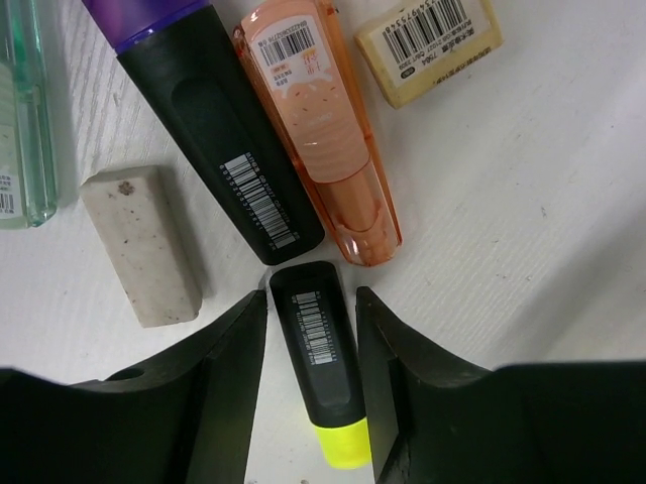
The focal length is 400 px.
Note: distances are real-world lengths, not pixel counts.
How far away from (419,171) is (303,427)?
0.133m

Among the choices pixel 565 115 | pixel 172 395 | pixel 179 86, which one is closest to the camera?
pixel 172 395

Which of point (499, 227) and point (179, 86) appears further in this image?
point (499, 227)

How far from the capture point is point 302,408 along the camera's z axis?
0.603 ft

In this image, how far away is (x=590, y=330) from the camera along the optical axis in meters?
0.173

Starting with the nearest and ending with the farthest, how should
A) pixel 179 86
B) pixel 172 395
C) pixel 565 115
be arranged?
pixel 172 395 → pixel 179 86 → pixel 565 115

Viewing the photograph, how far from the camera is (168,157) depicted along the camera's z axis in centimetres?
12.2

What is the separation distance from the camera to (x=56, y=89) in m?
0.110

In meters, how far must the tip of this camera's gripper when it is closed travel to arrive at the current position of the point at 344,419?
0.057

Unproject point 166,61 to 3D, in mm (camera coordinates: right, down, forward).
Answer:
(-38, -44, 95)

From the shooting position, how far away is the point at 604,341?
0.177 metres

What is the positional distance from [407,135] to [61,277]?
5.07 inches

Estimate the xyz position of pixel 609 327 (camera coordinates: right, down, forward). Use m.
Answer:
(0.125, 0.036, 0.173)

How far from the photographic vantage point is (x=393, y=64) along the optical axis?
10.2 centimetres

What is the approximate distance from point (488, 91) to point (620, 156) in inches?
2.17

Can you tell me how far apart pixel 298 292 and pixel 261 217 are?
31 millimetres

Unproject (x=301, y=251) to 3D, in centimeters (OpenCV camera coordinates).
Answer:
(-0.8, 0.2, 13.0)

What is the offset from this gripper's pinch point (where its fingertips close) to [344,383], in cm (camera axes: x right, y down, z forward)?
(1.3, 3.5, 0.7)

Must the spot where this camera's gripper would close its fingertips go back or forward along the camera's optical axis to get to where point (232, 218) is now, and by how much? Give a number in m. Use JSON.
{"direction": "back", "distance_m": 0.026}

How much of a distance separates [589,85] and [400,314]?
0.101 metres

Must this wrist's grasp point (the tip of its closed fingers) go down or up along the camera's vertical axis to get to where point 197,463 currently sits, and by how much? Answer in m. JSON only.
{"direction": "down", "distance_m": 0.019}

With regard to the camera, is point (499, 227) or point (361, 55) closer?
point (361, 55)

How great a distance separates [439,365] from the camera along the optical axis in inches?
2.99

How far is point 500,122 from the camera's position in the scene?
0.125m

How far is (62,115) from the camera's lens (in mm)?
113

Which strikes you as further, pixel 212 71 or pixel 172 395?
pixel 212 71

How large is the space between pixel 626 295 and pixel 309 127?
15.2cm
